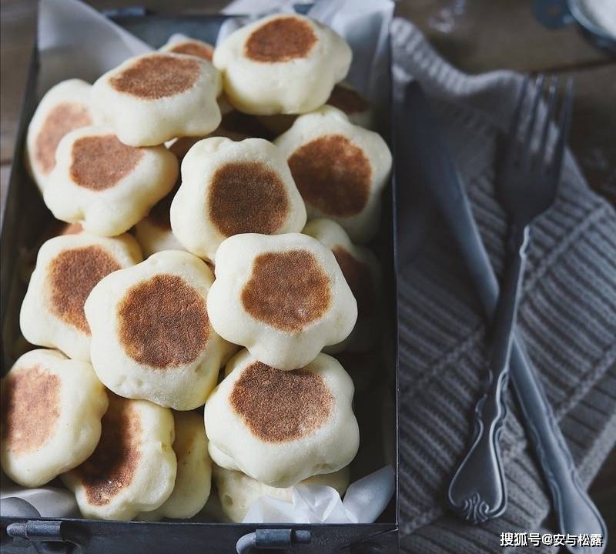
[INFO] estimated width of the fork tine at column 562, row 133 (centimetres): 0.4
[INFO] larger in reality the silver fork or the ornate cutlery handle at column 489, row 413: silver fork
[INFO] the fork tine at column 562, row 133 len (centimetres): 4.8
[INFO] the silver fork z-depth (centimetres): 52.4
